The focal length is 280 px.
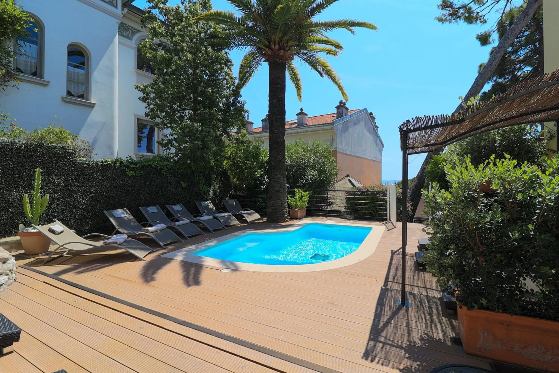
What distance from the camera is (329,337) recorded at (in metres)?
2.63

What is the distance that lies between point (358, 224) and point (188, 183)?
5910 millimetres

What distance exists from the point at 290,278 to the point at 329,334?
1.62 meters

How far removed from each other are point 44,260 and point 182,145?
16.7ft

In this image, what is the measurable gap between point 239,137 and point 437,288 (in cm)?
835

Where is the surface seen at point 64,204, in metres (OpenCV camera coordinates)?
(-4.98, 0.43, 6.49)

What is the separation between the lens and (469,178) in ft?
8.13

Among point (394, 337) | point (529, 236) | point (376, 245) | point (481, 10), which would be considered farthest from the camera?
point (481, 10)

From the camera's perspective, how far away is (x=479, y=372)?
2.10 metres

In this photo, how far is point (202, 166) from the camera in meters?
9.84

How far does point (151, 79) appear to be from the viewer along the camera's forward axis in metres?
11.8

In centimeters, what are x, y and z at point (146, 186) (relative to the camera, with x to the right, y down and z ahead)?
(-392, 1, 828)

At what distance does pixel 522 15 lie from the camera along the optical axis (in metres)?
11.1

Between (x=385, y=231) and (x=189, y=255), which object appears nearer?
(x=189, y=255)

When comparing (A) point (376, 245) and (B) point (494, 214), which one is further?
(A) point (376, 245)

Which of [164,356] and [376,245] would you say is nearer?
[164,356]

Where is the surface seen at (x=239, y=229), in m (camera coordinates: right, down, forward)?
(-1.22, 1.33, 8.60)

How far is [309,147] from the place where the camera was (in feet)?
44.1

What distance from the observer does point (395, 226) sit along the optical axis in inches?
351

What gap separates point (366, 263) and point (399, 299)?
1.59 m

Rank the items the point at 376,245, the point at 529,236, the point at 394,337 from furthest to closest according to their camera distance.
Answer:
the point at 376,245, the point at 394,337, the point at 529,236

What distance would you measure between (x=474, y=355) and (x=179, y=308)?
2953 mm

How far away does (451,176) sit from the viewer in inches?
101
